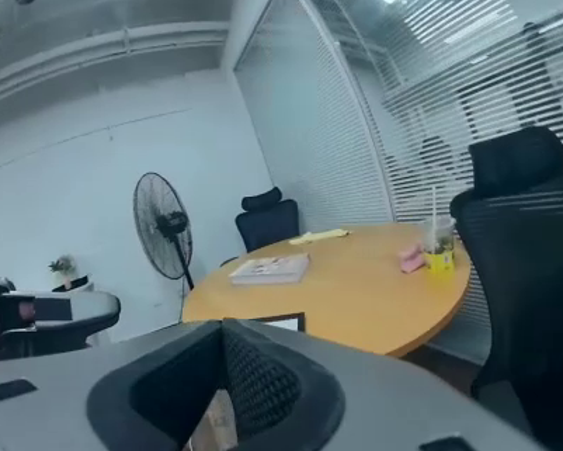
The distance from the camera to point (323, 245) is 101.3 cm.
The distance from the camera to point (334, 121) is 120.5 cm.
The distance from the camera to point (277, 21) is 117.4 cm.
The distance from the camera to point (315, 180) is 153.1 cm.
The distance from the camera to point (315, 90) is 121.9 cm.
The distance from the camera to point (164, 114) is 172.9 cm.
